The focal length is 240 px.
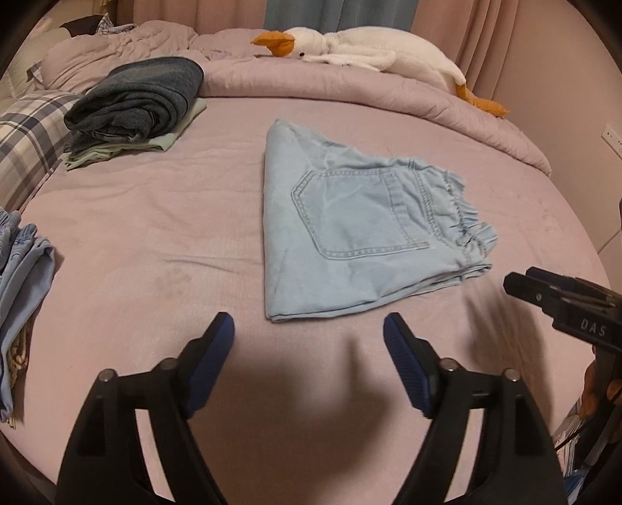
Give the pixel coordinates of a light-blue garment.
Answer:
(22, 280)

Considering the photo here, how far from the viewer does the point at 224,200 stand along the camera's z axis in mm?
214

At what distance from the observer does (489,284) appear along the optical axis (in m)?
0.191

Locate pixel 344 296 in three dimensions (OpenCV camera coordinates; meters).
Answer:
(0.022, 0.029, 0.155)

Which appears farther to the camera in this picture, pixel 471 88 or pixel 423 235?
pixel 471 88

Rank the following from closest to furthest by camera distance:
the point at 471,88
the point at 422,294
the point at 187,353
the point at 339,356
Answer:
the point at 187,353 < the point at 339,356 < the point at 422,294 < the point at 471,88

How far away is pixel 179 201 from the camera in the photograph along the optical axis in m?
0.207

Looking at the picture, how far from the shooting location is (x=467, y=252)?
0.632 feet

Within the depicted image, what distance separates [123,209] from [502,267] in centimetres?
42.0

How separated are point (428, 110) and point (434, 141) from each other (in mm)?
140

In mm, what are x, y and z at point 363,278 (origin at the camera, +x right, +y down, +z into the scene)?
(37, 18, 166)

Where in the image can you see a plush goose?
[370,46]

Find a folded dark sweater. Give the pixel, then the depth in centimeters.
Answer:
(139, 96), 20.1 centimeters

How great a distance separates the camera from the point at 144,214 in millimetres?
191

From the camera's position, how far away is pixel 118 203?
7.68 inches

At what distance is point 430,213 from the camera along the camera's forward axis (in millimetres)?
220

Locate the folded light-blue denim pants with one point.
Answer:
[350,233]

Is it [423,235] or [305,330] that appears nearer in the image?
[305,330]

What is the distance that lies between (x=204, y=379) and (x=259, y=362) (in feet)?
0.213

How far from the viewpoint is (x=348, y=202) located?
20.9cm

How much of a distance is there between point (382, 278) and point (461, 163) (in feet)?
1.133
